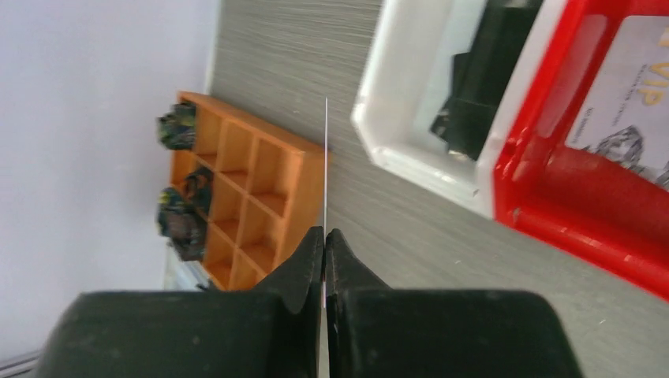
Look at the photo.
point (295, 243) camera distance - 42.4 centimetres
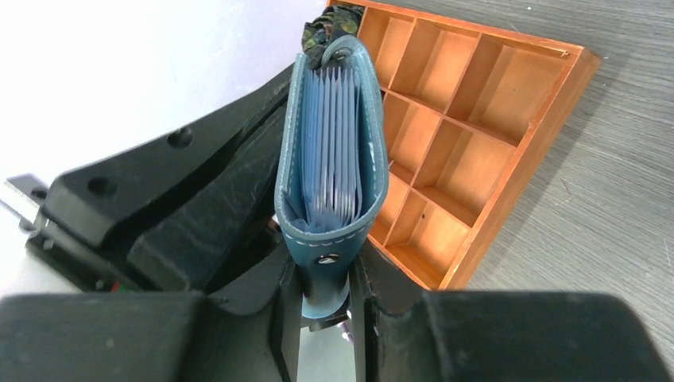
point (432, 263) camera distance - 41.0 centimetres
